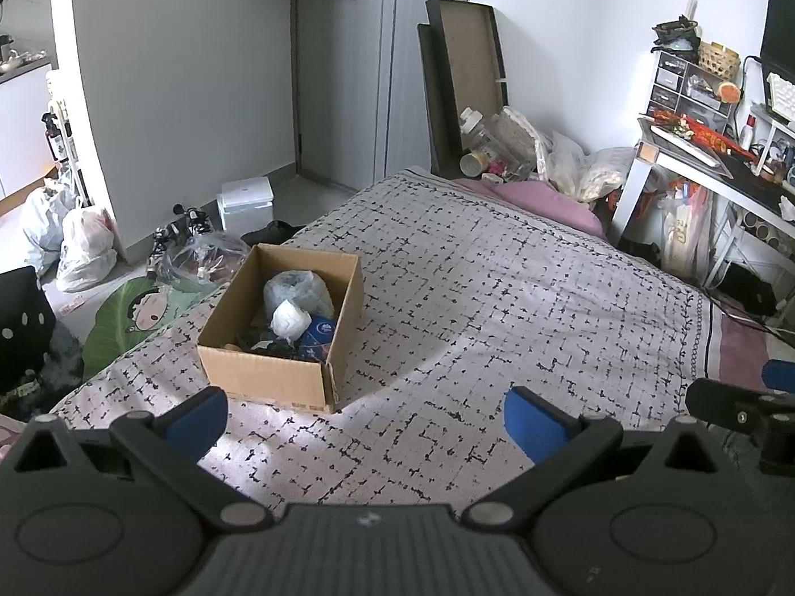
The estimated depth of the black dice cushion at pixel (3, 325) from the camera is 856 mm.
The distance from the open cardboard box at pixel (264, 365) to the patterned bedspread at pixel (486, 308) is 349 mm.
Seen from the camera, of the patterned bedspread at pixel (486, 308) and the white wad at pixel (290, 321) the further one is the patterned bedspread.
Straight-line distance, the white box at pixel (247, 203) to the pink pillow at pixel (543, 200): 1037 mm.
